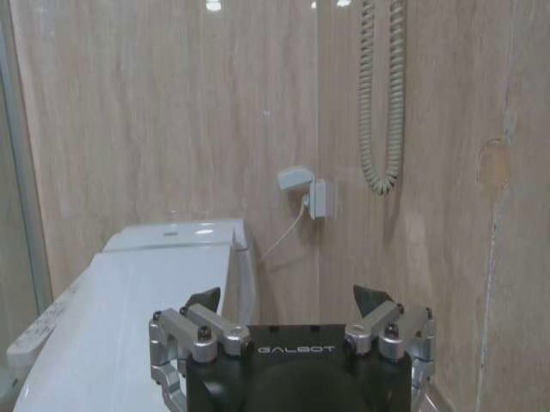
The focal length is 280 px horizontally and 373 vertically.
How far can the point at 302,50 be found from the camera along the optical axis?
3.311 ft

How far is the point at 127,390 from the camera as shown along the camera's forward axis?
490 mm

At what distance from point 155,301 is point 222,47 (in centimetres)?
69.9

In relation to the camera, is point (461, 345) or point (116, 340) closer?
point (461, 345)

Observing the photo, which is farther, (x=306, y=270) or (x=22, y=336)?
(x=306, y=270)

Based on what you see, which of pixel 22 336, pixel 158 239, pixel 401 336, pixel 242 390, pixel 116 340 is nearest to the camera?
pixel 242 390

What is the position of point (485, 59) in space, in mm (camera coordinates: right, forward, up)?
(191, 252, 103)

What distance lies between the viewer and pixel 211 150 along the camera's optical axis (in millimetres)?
1033

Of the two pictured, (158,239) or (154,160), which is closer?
(158,239)

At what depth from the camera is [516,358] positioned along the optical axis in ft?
0.735

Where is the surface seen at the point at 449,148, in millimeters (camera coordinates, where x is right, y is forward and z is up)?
(189, 303, 51)

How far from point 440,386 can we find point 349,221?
37.6 centimetres

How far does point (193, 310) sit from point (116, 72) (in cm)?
107.9

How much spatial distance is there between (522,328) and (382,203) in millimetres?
268

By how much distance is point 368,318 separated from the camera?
0.152 metres

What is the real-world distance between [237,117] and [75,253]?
745 mm

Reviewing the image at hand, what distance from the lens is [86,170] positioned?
1.033 m

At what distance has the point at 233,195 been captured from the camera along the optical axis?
106.0 centimetres

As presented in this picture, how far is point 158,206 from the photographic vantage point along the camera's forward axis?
105.6 cm

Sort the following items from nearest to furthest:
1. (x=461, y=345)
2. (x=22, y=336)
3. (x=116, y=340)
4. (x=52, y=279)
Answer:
(x=461, y=345), (x=116, y=340), (x=22, y=336), (x=52, y=279)

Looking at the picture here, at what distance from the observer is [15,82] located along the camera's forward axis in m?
0.971

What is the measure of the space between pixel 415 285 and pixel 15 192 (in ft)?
4.241

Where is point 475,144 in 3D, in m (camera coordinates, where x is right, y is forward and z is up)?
(0.191, 0.265, 0.047)
